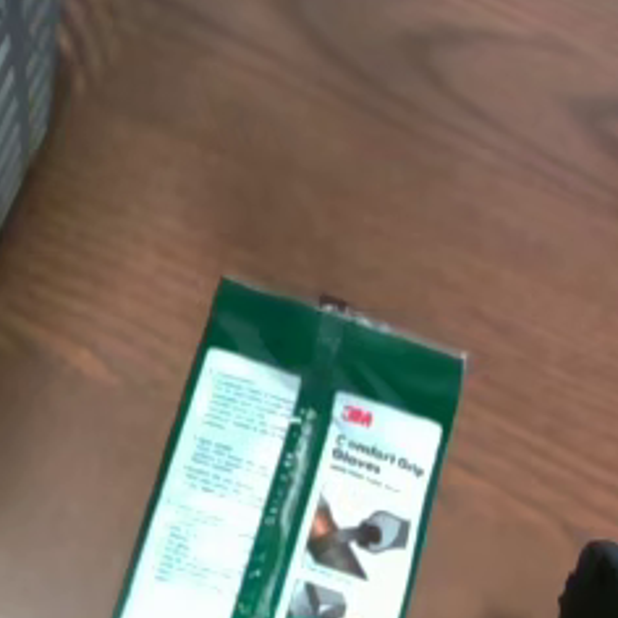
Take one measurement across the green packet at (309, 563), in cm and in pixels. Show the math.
Actual size ≈ 13.6 cm
Endpoints: (147, 513), (409, 595)
Apparent size = √((409 − 147)² + (595 − 513)²) = 275 px
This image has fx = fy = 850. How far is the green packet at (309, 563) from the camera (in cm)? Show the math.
Depth = focal length × actual size / apparent size = 850 × 13.6 / 275 = 42.0 cm
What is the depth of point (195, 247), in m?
0.463
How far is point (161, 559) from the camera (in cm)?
41.4
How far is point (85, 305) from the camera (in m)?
0.450
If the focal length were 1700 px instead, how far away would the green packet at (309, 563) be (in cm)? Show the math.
Depth = focal length × actual size / apparent size = 1700 × 13.6 / 275 = 84.1 cm
